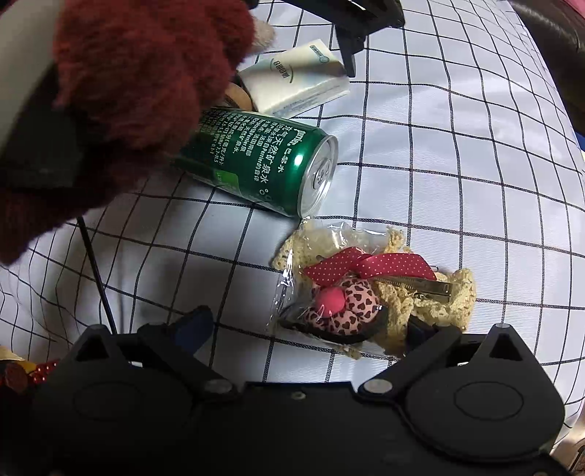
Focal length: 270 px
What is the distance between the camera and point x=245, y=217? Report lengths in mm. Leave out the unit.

216

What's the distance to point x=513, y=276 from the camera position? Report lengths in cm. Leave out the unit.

17.7

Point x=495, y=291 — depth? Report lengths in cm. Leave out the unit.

17.7

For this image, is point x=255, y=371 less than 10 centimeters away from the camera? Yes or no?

No.

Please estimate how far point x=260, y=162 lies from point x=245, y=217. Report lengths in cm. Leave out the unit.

6.0

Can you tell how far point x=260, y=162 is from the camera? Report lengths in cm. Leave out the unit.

16.7

